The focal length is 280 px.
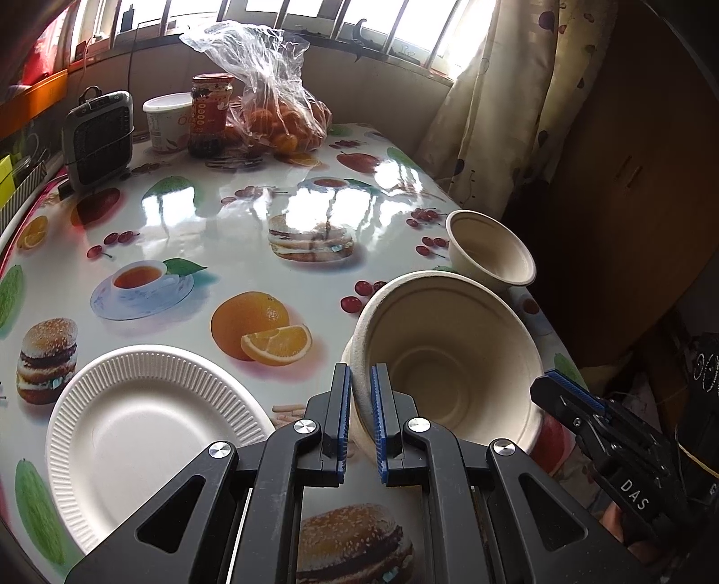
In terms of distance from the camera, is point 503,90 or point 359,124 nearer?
point 503,90

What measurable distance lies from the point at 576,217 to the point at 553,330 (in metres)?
0.70

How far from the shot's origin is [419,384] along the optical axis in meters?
0.18

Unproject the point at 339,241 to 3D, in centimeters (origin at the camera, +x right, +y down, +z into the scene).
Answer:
(-1.9, -6.6, 30.0)

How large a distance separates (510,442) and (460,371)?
12.4 centimetres

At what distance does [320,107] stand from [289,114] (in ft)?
0.30

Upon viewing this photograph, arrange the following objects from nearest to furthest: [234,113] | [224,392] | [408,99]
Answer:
[224,392] < [234,113] < [408,99]

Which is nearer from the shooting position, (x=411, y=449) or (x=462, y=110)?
(x=411, y=449)

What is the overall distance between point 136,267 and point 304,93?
39.3cm

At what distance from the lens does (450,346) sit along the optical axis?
0.19 metres

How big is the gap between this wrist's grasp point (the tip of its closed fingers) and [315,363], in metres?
0.08

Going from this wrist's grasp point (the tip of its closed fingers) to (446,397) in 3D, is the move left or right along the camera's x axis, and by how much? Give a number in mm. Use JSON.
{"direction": "right", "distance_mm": 63}

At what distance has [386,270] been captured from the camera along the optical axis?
294 millimetres

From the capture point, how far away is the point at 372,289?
27.1 centimetres

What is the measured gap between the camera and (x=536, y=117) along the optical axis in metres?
0.42

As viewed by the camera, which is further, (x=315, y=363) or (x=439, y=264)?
(x=439, y=264)

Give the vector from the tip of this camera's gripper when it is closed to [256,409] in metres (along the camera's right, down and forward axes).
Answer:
(-0.060, 0.029, 0.017)

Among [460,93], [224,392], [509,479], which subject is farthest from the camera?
[460,93]

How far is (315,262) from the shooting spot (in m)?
0.27

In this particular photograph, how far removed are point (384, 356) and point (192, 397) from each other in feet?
0.42

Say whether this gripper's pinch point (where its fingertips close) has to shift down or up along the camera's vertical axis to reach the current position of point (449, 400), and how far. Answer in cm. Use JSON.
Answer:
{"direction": "down", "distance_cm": 3.4}

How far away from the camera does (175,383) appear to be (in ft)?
0.49

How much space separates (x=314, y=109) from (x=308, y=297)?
15.26 inches

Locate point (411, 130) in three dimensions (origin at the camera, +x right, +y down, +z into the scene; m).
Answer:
(0.162, -0.510, 0.696)

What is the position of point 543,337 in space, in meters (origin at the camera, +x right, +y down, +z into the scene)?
(0.247, 0.047, 0.303)

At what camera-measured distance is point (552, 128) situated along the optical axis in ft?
2.00

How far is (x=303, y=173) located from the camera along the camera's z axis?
0.38 metres
